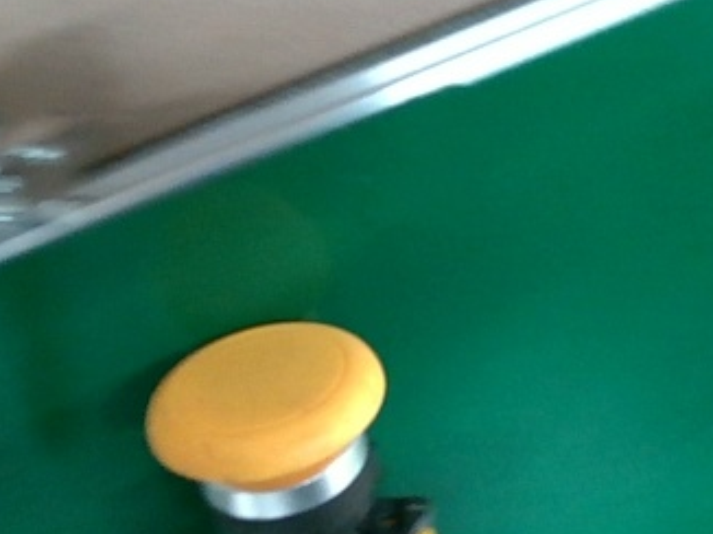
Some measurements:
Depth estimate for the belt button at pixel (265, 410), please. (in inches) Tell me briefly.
The belt button at pixel (265, 410) has a depth from the camera of 5.4 inches.
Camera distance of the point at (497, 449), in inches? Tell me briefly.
The point at (497, 449) has a depth from the camera of 6.7 inches.
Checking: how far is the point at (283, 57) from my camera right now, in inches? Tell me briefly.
The point at (283, 57) has a depth from the camera of 8.0 inches.
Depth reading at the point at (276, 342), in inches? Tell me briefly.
Looking through the camera, the point at (276, 342) is about 5.8 inches away.
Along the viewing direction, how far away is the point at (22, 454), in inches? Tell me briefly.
The distance between the lens and the point at (22, 454) is 6.0 inches.
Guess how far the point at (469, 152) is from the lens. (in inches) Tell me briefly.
From where the picture was taken, the point at (469, 152) is about 5.8 inches away.
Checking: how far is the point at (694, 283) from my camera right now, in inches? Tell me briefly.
The point at (694, 283) sits 6.5 inches from the camera.
